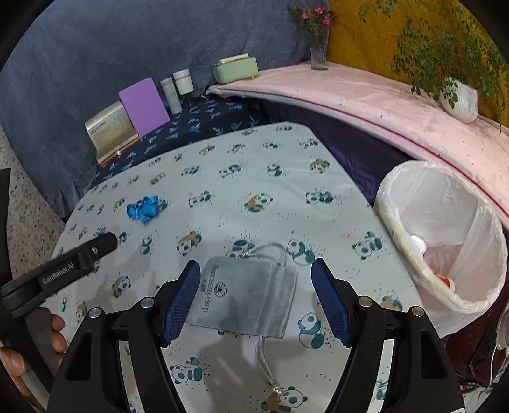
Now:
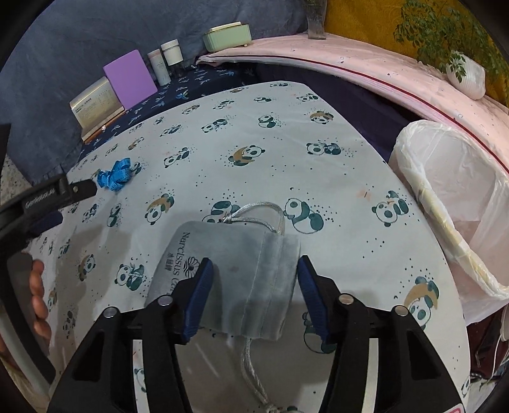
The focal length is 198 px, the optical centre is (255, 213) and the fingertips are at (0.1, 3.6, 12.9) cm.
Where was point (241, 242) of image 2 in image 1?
[255, 272]
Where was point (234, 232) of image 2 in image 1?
[250, 264]
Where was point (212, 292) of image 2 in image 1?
[235, 305]
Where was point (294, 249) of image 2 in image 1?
[293, 277]
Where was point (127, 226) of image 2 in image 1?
[160, 255]
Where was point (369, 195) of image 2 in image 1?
[351, 236]
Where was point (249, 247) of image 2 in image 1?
[261, 275]
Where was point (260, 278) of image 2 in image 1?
[269, 296]
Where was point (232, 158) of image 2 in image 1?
[247, 205]
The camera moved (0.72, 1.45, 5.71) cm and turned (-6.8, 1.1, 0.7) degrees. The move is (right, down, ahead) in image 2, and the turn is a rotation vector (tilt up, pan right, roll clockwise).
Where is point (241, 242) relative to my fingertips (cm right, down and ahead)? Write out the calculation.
Match in image 1: (255, 272)
Lens distortion: too large to triangulate
Depth by eye ≈ 12.6 cm
Right of the camera = (x - centre x) · depth / focal length = (241 - 255) · 12.6 / 198 = -0.9 cm
Down from the camera = (y - centre y) · depth / focal length = (242 - 213) · 12.6 / 198 = 1.8 cm
From the fingertips = (right, down, depth) - fingertips = (-0.9, 1.8, 12.6) - (0.1, 3.6, 12.9) = (-1.0, -1.8, -0.3) cm
Between the fingers? maybe
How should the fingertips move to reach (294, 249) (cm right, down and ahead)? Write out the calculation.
Match in image 1: (293, 277)
Lens distortion: small
Without the rotation = (293, 277) rotated by (6.8, -1.1, -0.7) degrees = (289, 251)
Shift in x = 289 - 294 = -5 px, too small to triangulate
Depth by eye ≈ 11.8 cm
Right of the camera = (x - centre x) · depth / focal length = (294 - 255) · 11.8 / 198 = 2.3 cm
Down from the camera = (y - centre y) · depth / focal length = (249 - 213) · 11.8 / 198 = 2.1 cm
From the fingertips = (right, down, depth) - fingertips = (2.3, 2.1, 11.8) - (0.1, 3.6, 12.9) = (2.2, -1.5, -1.1) cm
Between the fingers? maybe
